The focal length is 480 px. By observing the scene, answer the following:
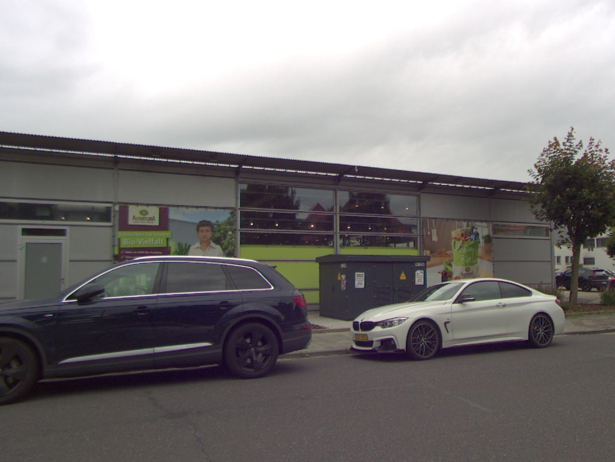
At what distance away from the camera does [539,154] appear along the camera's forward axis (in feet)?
58.2

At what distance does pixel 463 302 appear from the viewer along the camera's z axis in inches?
333

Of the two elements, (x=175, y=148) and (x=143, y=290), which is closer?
(x=143, y=290)

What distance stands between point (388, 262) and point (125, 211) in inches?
324

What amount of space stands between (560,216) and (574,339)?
411 inches

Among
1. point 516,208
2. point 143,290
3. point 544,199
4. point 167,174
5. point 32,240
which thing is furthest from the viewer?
point 516,208

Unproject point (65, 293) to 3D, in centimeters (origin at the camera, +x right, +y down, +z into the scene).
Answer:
(-304, 76, 624)

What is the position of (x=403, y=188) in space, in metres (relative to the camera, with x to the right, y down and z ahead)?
(3.90, -1.64, 18.98)

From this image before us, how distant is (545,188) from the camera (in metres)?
17.6

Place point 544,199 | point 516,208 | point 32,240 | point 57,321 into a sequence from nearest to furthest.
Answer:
point 57,321 < point 32,240 < point 544,199 < point 516,208

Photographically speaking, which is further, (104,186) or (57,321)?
(104,186)

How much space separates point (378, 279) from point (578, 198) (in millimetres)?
9358

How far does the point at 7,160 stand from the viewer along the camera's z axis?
1419cm

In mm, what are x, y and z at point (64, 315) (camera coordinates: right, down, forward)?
(-2962, 1006, 6059)

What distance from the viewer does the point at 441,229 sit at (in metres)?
19.5

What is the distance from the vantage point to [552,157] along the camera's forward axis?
57.5ft

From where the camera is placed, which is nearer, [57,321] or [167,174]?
[57,321]

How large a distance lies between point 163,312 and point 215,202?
1007cm

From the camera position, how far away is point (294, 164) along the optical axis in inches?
669

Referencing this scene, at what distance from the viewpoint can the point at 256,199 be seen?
65.9ft

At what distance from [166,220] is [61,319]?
9.72 m

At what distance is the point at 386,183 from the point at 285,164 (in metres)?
4.41

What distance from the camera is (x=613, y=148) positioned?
17.3m
